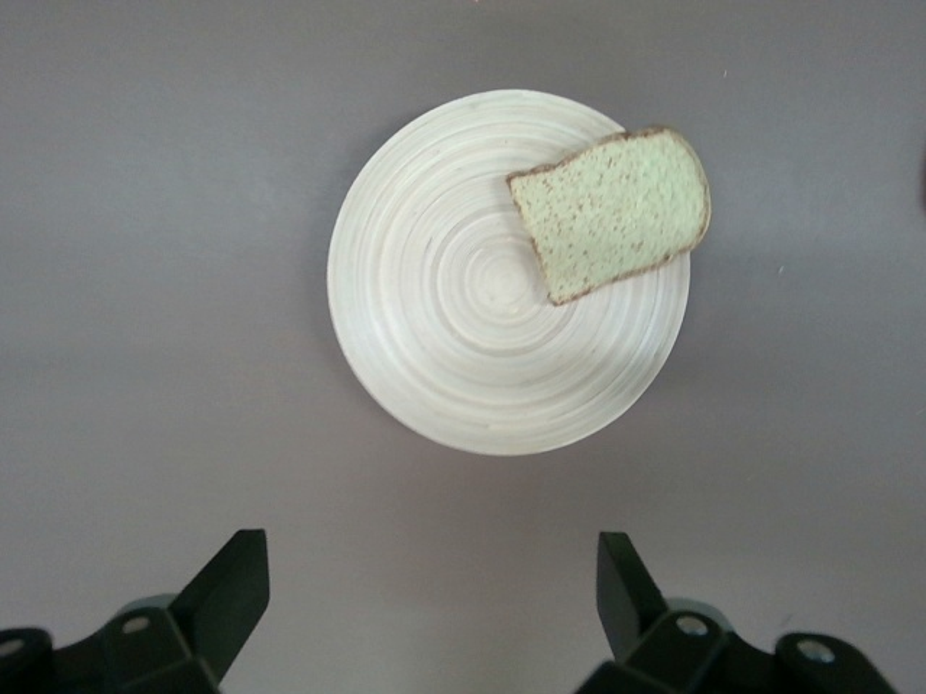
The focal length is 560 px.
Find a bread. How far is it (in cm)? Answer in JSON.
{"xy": [615, 213], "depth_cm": 44.6}
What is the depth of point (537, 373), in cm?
50.6
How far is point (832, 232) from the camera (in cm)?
50.9
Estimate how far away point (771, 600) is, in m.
0.59
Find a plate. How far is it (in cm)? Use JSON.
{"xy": [463, 331], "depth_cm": 50.2}
